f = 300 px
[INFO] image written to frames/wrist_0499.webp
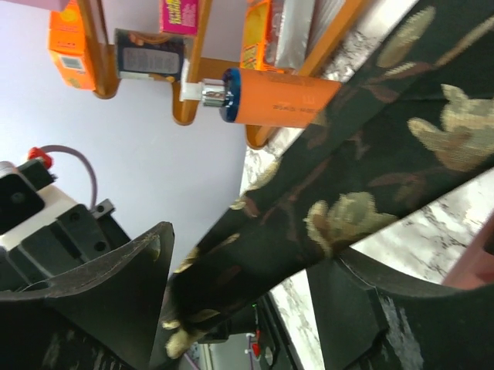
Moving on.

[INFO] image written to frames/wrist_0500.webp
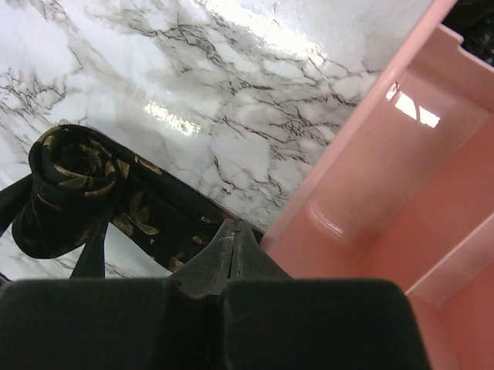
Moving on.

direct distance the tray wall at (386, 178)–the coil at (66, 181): 0.188 meters
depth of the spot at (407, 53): 0.089 meters
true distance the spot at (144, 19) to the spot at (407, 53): 0.171 meters
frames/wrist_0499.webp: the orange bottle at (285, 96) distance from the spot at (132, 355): 0.267 meters
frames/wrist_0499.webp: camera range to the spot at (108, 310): 0.080 meters
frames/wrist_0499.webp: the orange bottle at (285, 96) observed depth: 0.306 meters
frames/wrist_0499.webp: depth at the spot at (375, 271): 0.082 meters
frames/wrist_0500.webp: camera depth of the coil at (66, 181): 0.175 meters
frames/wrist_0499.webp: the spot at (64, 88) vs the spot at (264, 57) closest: the spot at (264, 57)
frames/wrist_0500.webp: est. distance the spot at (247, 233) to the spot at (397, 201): 0.109 meters
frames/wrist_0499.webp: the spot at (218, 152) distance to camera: 0.720 meters
